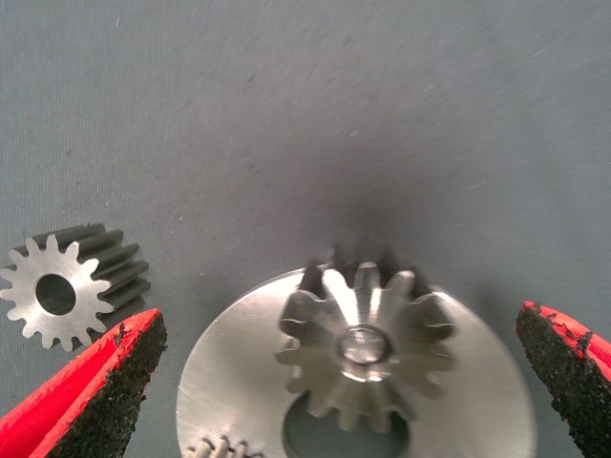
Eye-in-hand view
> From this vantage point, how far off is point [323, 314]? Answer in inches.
Around 3.9 inches.
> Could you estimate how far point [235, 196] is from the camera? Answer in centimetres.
About 13.5 centimetres.
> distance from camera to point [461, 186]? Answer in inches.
Depth: 5.0 inches.
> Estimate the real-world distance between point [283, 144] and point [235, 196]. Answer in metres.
It comes to 0.026 metres.
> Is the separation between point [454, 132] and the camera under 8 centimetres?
no
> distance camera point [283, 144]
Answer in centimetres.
Approximately 13.0 centimetres.
